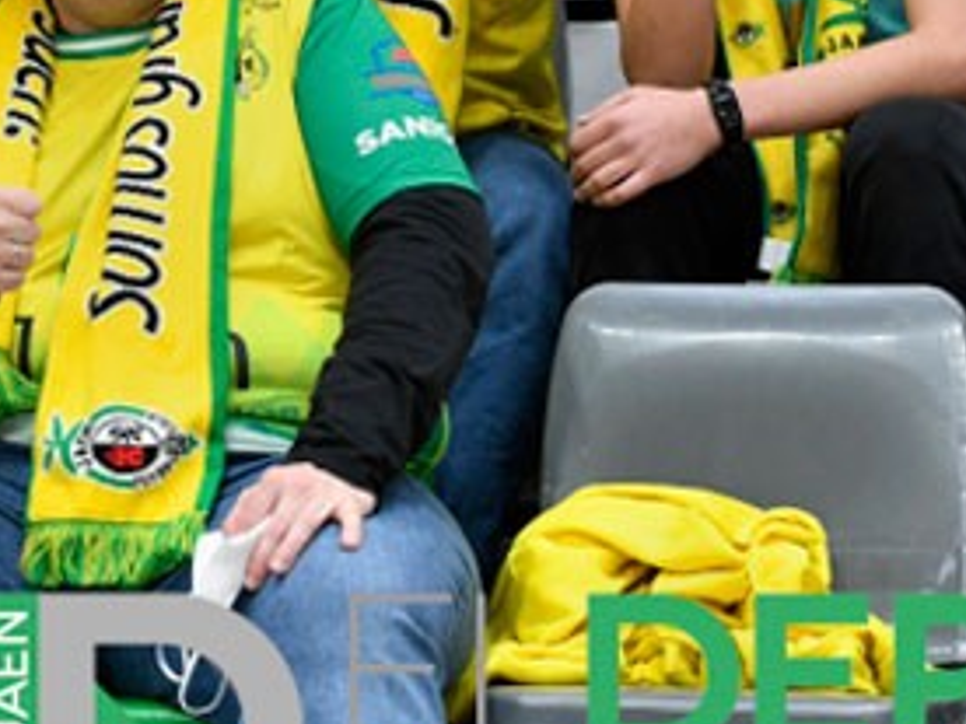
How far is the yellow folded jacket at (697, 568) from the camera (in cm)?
292.4
